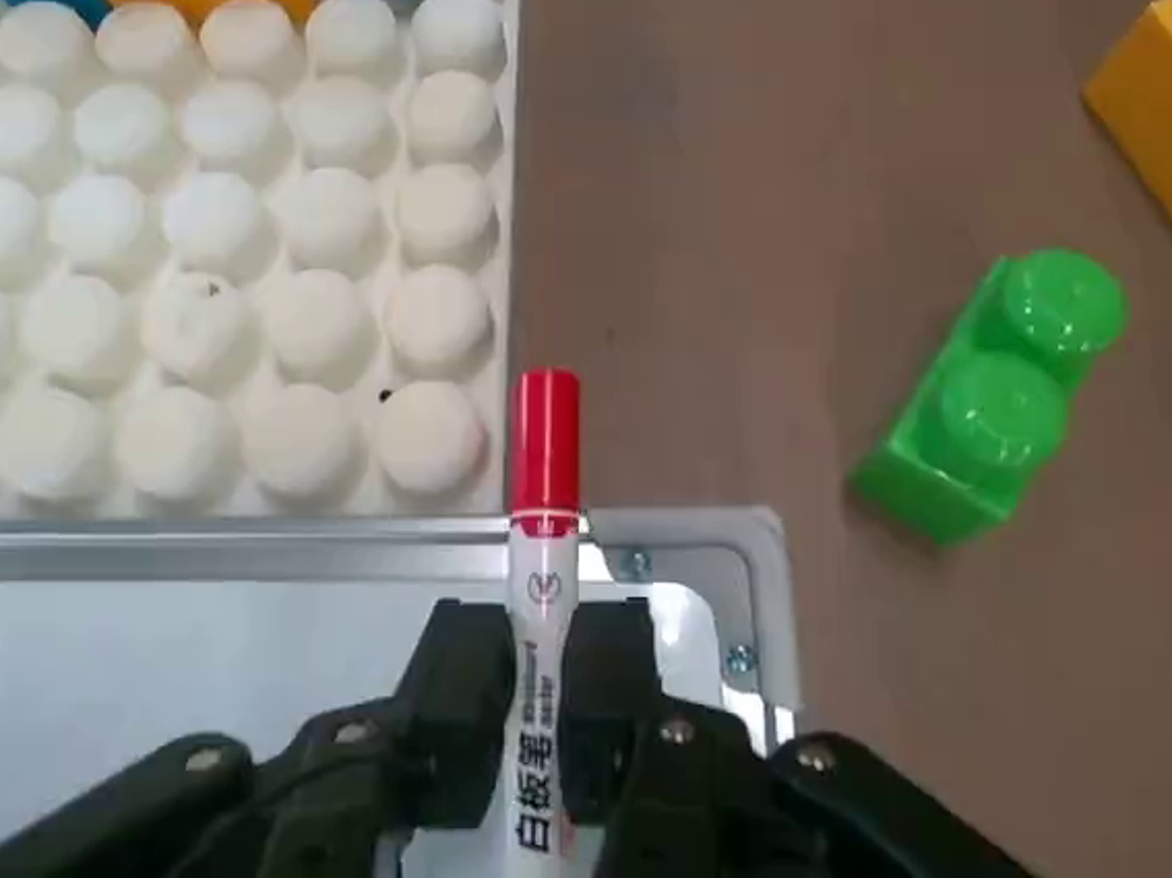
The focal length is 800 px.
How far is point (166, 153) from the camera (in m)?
0.224
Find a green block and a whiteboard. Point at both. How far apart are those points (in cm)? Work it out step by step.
Green block: pixel (993, 395), depth ~ 16.9 cm
Whiteboard: pixel (172, 631), depth ~ 18.5 cm
Gap across the image ~ 19.1 cm
Depth gap = 18.5 - 16.9 = 1.6 cm
Straight-line distance = sqrt(gap across the image**2 + depth gap**2) = sqrt(19.1**2 + 1.6**2) = 19.2 cm
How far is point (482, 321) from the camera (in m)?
0.200
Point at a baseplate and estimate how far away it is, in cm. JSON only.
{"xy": [193, 302], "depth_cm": 20.1}
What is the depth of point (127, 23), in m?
0.235
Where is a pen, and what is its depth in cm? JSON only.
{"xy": [544, 567], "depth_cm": 13.5}
